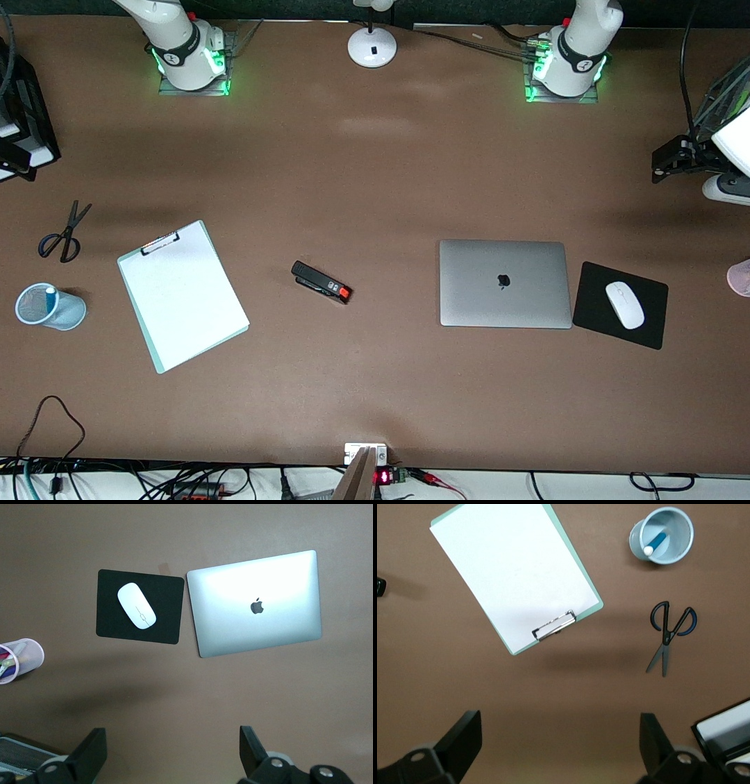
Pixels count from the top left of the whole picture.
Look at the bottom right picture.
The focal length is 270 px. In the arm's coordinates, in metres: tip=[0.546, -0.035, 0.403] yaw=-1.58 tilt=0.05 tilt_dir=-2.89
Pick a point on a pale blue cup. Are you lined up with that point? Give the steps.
Pale blue cup: at (677, 537)
Where the gripper would land: (571, 619)
Gap right in the picture ≈ 0.196 m
Gap up in the picture ≈ 0.153 m
Picture right, in the arm's axes = (cos(yaw), sin(yaw)) = (cos(-1.58), sin(-1.58)) = (-0.009, -1.000)
Picture up, in the arm's axes = (-sin(yaw), cos(yaw)) = (1.000, -0.009)
Move = gap right · picture right + gap up · picture up = 0.196 · (-0.009, -1.000) + 0.153 · (1.000, -0.009) = (0.151, -0.197) m
Target = tip + move = (0.546, -0.035) + (0.151, -0.197) = (0.697, -0.232) m
Distance to move = √(0.151² + (-0.197)²) = 0.248 m
Lined up (within 0.02 m)? 0.248 ≥ 0.02, so no
